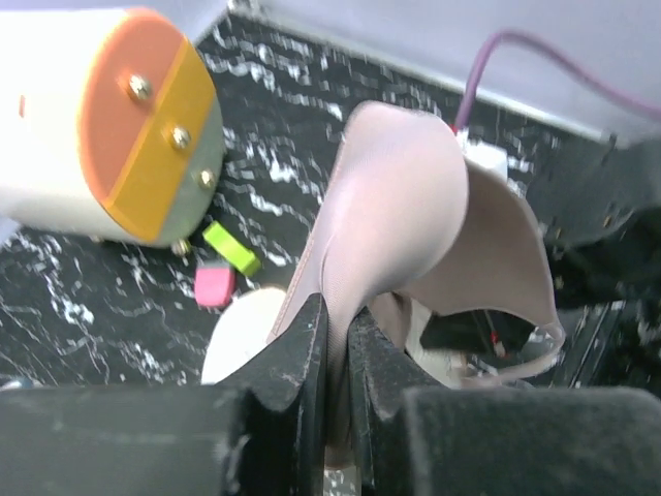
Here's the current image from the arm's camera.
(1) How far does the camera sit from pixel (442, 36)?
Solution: 0.628 meters
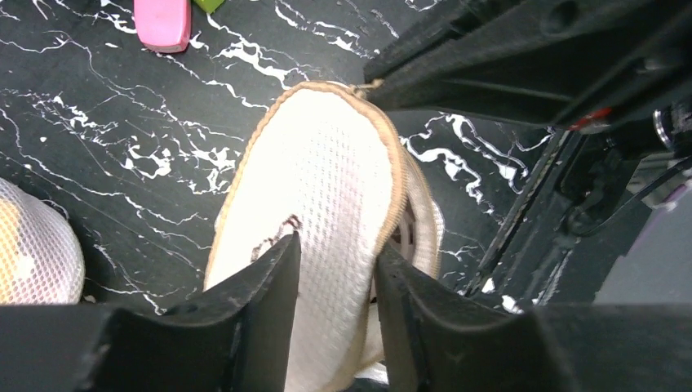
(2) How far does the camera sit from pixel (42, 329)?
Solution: 0.032 meters
